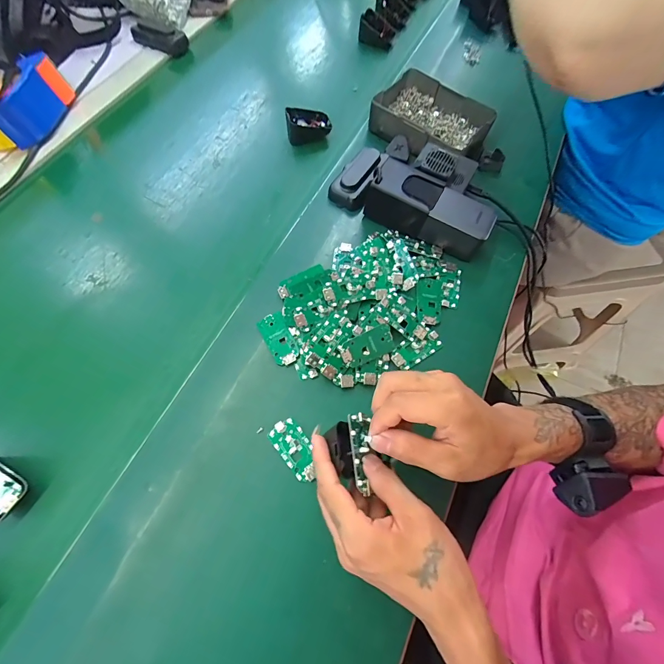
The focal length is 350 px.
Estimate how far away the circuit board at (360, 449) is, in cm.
28.2
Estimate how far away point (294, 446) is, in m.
0.347
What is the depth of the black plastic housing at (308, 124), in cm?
53.2
